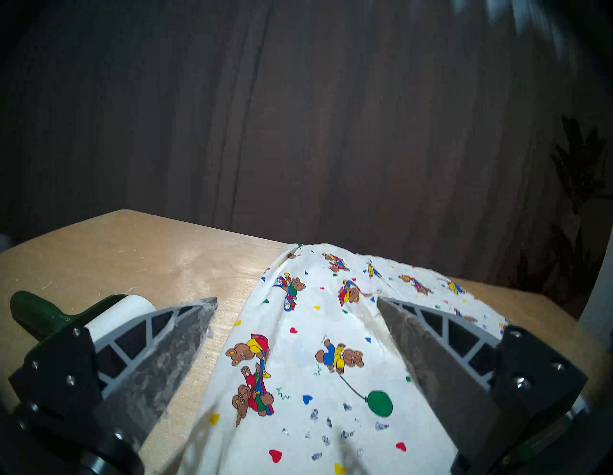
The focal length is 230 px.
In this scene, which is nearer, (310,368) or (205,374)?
(205,374)

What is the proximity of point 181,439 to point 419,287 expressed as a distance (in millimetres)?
443

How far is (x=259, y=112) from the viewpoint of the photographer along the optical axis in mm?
1023

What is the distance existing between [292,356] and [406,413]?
0.113 meters

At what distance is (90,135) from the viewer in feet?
3.419

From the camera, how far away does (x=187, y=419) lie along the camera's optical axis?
0.456ft

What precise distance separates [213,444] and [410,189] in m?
1.195

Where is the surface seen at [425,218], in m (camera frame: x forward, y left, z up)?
(1.133, -0.616, 0.090)

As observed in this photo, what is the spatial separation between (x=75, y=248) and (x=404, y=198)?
1196 millimetres

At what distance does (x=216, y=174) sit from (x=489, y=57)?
149.7cm

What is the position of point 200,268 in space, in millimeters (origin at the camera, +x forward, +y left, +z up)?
(345, 155, -49)

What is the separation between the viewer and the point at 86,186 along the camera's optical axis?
111.4cm

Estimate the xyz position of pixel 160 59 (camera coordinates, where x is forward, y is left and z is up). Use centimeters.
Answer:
(94.5, 68.6, 85.7)

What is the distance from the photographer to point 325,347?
0.789 ft

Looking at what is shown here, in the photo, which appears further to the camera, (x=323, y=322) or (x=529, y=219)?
(x=529, y=219)

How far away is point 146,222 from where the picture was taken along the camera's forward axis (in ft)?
1.543

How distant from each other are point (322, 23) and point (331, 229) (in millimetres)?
969

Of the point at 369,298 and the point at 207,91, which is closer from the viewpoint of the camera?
the point at 369,298

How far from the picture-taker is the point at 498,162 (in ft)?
3.360

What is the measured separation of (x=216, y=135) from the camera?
3.436 ft

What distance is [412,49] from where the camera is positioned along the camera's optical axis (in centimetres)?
93.3

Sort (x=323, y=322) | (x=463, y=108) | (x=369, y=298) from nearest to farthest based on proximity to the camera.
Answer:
(x=323, y=322)
(x=369, y=298)
(x=463, y=108)

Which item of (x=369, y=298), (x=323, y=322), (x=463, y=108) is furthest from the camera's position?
(x=463, y=108)
